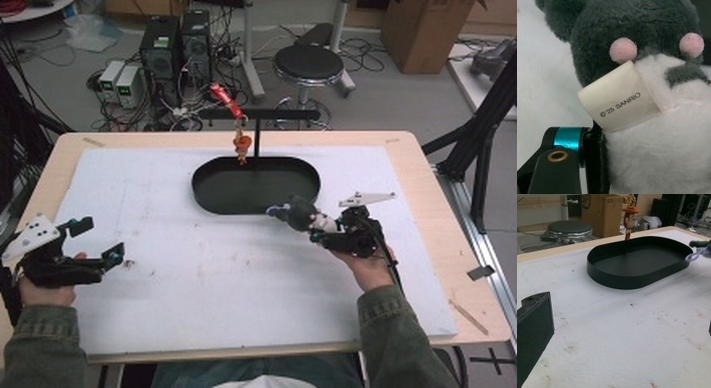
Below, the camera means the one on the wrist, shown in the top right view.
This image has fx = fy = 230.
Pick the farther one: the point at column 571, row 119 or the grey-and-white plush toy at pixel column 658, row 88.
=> My answer is the point at column 571, row 119.
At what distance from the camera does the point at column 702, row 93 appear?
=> Around 7.5 cm.
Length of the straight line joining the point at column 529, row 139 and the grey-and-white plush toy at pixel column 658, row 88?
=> They're about 14.1 cm apart.
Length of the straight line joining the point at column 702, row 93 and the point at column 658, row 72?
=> ~1.6 cm
